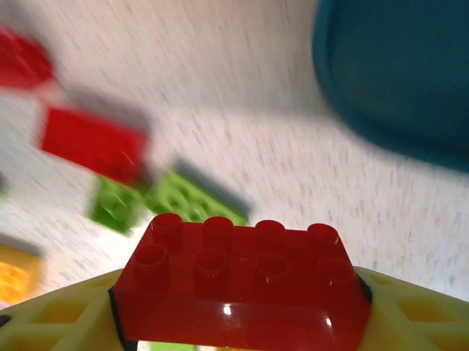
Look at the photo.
<question>If the yellow lego at pixel <20, 266> and the small green brick at pixel <118, 208> were packed in a box in reverse order from how the photo shows them, which side would the small green brick at pixel <118, 208> be on, right or left?</question>
<answer>left</answer>
<question>A point one quarter of the way from the small green brick at pixel <118, 208> toward the yellow lego at pixel <20, 266> lies on which side of the small green brick at pixel <118, 208>, left or right?</question>
<answer>left</answer>
